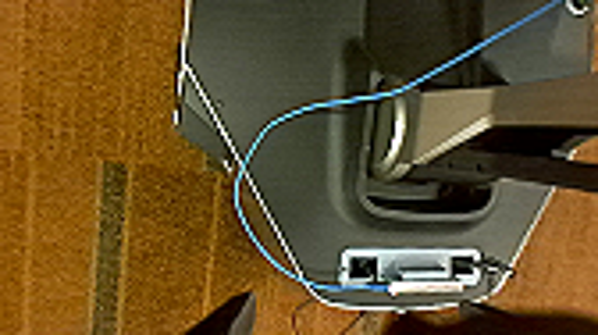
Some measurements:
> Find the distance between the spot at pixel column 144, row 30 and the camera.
64.4 centimetres or so.
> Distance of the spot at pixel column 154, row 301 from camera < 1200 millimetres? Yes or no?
yes
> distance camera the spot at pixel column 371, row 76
Close to 40.5 centimetres.
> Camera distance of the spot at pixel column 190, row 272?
I'd say 70.5 centimetres.
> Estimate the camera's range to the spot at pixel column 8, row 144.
About 61.3 centimetres from the camera.
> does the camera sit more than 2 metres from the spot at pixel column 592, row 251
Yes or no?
no
